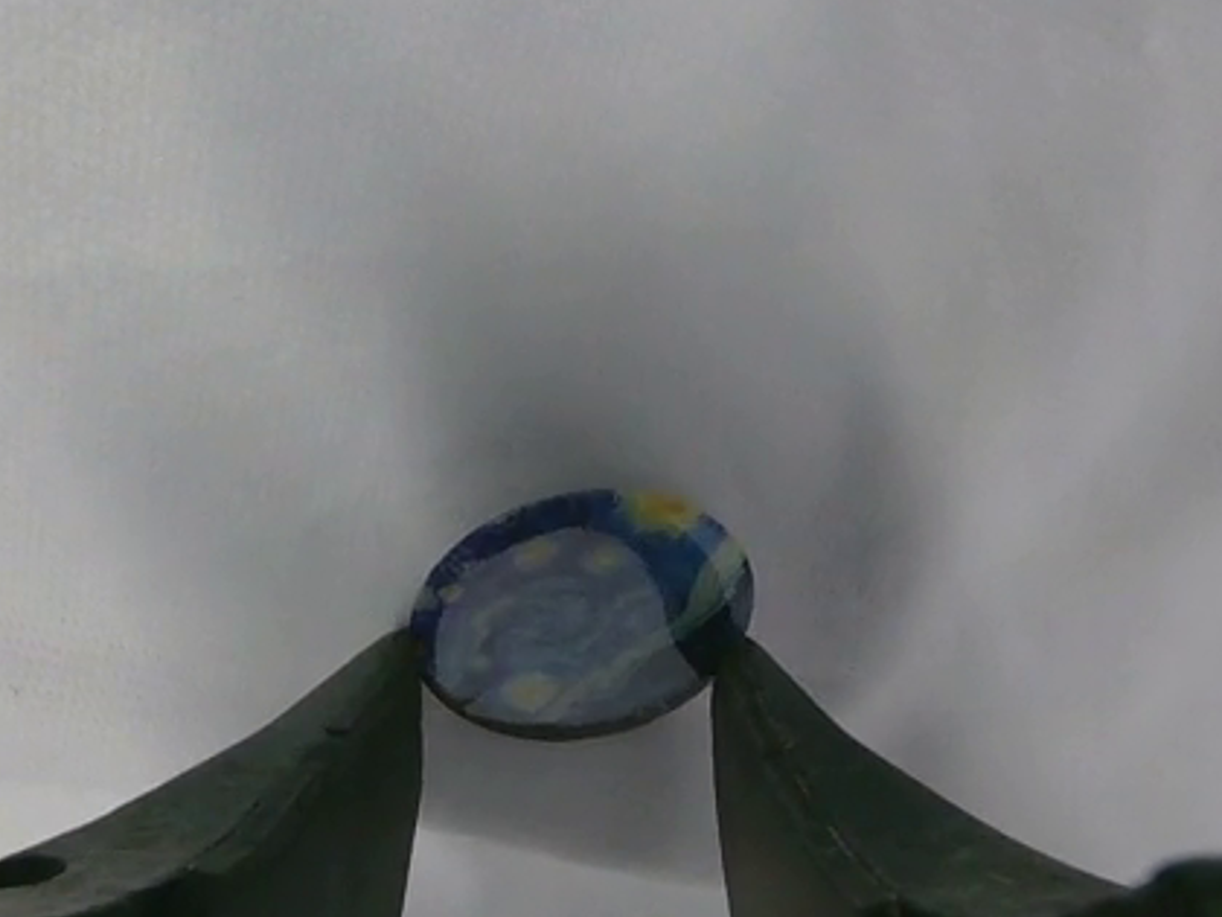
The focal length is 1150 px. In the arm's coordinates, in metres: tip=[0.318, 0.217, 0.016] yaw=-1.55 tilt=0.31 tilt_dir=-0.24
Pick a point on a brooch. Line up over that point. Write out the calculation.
Brooch: pixel (583, 612)
Where the gripper would land: (563, 660)
Error right in the picture ≈ 0.002 m
Error up in the picture ≈ 0.012 m
Picture right, in the arm's axes = (cos(yaw), sin(yaw)) = (cos(-1.55), sin(-1.55)) = (0.021, -1.000)
Picture up, in the arm's axes = (-sin(yaw), cos(yaw)) = (1.000, 0.021)
Move = error right × picture right + error up × picture up = 0.002 × (0.021, -1.000) + 0.012 × (1.000, 0.021) = (0.012, -0.002) m
Goal = tip + move = (0.318, 0.217) + (0.012, -0.002) = (0.330, 0.215) m
Distance to move = √(0.012² + (-0.002)²) = 0.012 m
Lined up before moving (within 0.02 m)? 0.012 < 0.02, so yes
